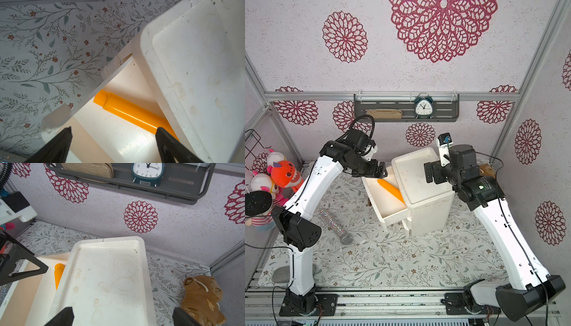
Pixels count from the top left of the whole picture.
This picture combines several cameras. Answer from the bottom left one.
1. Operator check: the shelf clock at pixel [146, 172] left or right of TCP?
Right.
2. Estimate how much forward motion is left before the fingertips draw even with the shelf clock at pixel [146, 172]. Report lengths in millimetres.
284 millimetres.
